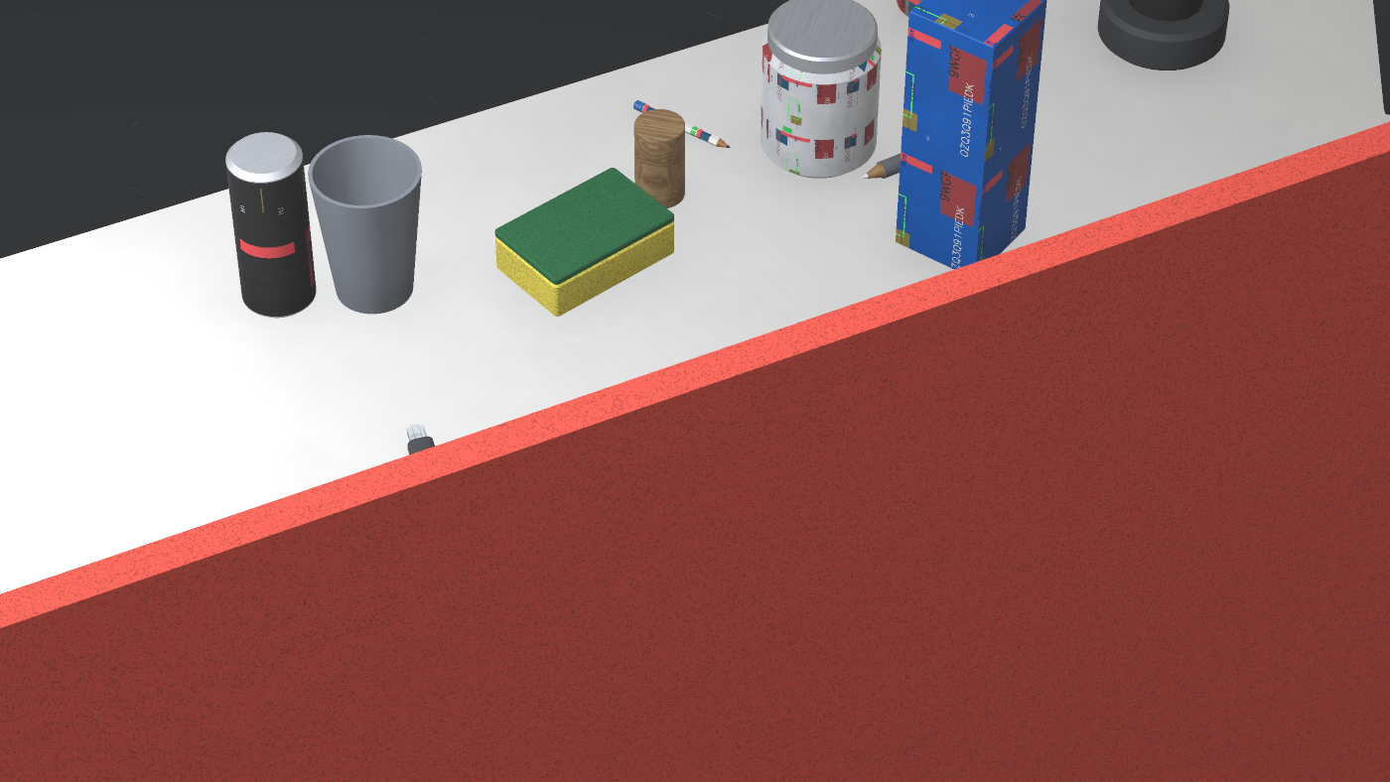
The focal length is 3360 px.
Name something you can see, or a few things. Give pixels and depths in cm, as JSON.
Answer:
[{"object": "cup", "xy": [368, 218], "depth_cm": 232.0}, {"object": "cylinder", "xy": [660, 156], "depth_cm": 244.4}]

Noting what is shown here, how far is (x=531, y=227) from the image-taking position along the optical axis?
7.901ft

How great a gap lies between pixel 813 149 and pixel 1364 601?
0.637 metres

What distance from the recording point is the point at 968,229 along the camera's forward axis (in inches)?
94.42

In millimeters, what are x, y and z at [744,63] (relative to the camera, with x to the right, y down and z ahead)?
(38, -255, 2606)

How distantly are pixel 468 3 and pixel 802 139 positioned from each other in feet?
5.123

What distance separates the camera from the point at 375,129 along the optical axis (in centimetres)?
380.3

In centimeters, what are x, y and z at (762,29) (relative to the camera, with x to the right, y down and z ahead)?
(5.3, -28.4, 263.7)

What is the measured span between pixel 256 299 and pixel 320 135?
1.438 meters

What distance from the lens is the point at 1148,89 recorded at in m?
2.584

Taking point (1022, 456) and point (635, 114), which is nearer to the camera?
point (1022, 456)

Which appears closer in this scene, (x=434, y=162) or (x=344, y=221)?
(x=344, y=221)

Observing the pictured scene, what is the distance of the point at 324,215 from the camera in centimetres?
233.6

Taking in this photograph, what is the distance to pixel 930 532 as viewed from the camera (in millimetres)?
1775

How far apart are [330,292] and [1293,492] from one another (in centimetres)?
79.6

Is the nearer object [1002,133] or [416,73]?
[1002,133]

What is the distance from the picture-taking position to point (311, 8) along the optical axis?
396.5cm

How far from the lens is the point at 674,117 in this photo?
2454mm
